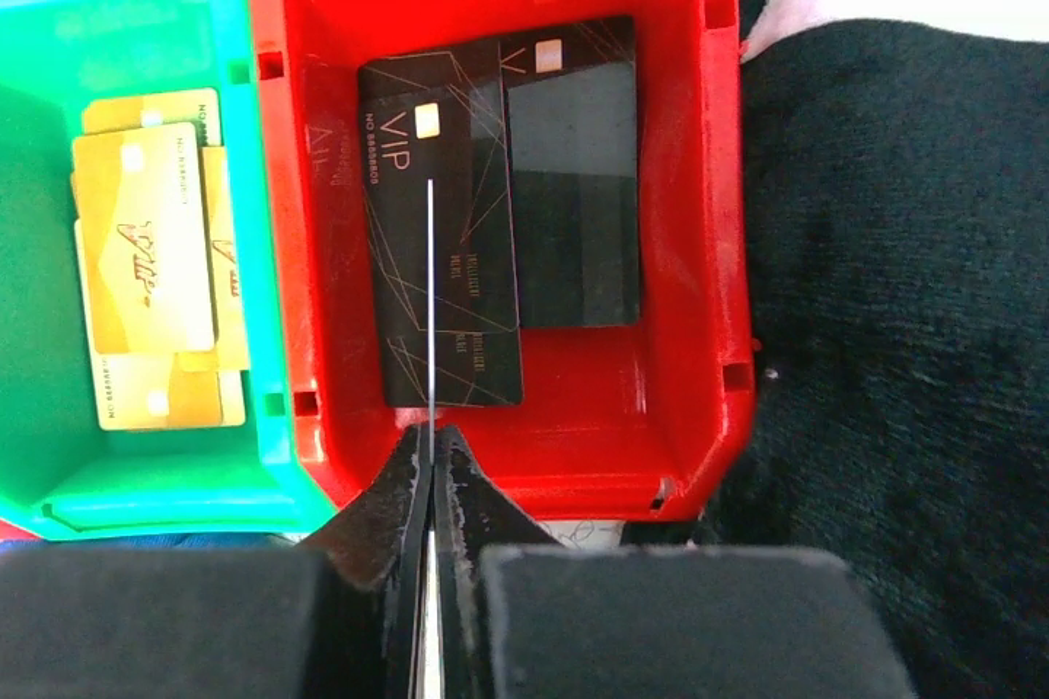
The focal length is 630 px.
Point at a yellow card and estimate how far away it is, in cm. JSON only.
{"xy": [137, 166], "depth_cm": 24.0}
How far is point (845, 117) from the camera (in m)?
0.14
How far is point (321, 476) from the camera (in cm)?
18.1
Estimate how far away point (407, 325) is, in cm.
22.8
